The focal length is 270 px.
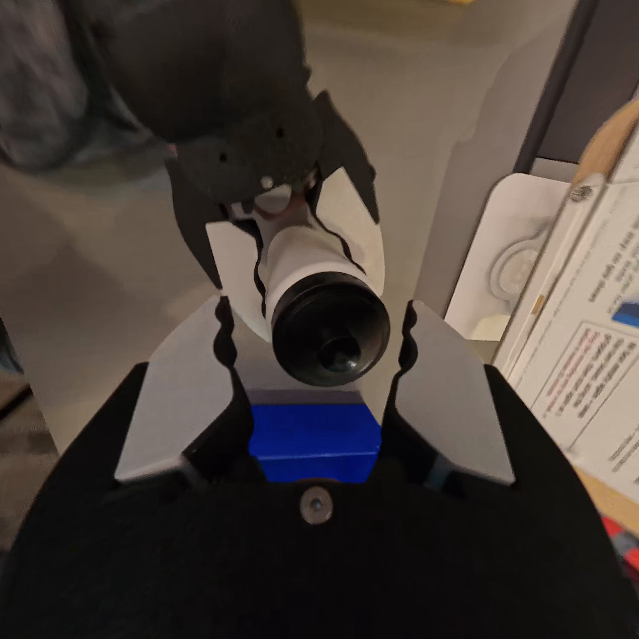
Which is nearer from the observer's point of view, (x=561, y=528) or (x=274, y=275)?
(x=561, y=528)

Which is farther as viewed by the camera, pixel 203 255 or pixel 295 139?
pixel 203 255

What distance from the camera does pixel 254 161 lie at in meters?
0.135

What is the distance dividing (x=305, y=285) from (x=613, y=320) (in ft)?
0.852

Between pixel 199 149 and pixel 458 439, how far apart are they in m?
0.157

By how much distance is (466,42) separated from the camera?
0.259 metres

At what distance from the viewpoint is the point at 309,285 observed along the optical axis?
5.23 inches

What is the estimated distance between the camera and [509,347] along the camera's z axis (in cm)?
26.2

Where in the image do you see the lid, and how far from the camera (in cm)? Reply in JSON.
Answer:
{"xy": [330, 328], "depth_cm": 13.2}

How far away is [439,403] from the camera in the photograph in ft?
0.240

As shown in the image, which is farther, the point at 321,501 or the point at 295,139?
the point at 295,139

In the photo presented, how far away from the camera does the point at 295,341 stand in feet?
0.447

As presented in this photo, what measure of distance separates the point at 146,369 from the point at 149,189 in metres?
0.269

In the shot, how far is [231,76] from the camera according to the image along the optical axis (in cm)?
5.8

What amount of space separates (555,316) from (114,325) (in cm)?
47.1

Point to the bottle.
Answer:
(305,255)

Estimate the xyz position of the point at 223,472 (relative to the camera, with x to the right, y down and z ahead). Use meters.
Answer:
(-0.025, 0.040, 0.070)

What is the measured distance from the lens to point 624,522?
242 mm

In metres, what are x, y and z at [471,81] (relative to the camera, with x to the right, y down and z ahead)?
(0.156, -0.244, 0.275)
